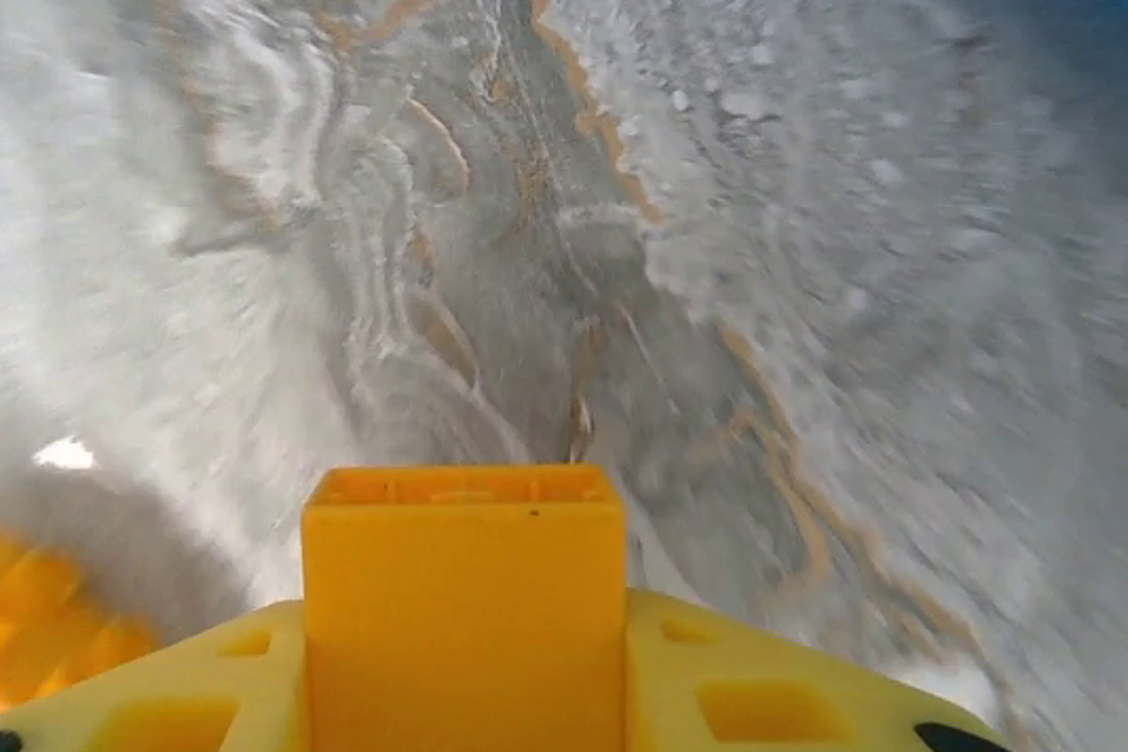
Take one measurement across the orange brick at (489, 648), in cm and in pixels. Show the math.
Actual size ≈ 3.0 cm
Edges: (307, 648), (624, 648)
Apparent size = 624 - 307 = 317 px
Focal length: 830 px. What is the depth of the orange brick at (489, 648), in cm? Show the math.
Depth = focal length × actual size / apparent size = 830 × 3.0 / 317 = 7.9 cm
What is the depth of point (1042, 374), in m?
0.120
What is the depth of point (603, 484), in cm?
8.6
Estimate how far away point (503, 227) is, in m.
0.123
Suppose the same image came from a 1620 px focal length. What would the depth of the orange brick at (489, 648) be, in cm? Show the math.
Depth = focal length × actual size / apparent size = 1620 × 3.0 / 317 = 15.3 cm
